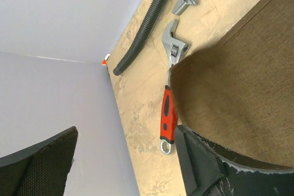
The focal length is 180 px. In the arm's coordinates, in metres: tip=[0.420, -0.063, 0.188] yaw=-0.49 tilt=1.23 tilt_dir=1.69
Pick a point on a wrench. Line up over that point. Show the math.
Wrench: pixel (168, 114)
Going straight down, the gripper lands at: (235, 122)
Gap right in the image ≈ -0.116 m
Gap up in the image ≈ 0.007 m
Image right, in the arm's axes = (cos(yaw), sin(yaw)) = (cos(-0.49), sin(-0.49)) = (0.882, -0.471)
Image up, in the arm's axes = (-sin(yaw), cos(yaw)) = (0.471, 0.882)
Move = gap right · image right + gap up · image up = -0.116 · (0.882, -0.471) + 0.007 · (0.471, 0.882) = (-0.099, 0.061) m
Goal = tip + move = (0.420, -0.063) + (-0.099, 0.061) = (0.321, -0.002) m
Length of the move = √((-0.099)² + 0.061²) = 0.116 m
Lined up before the move (within 0.02 m)? 0.116 ≥ 0.02, so no
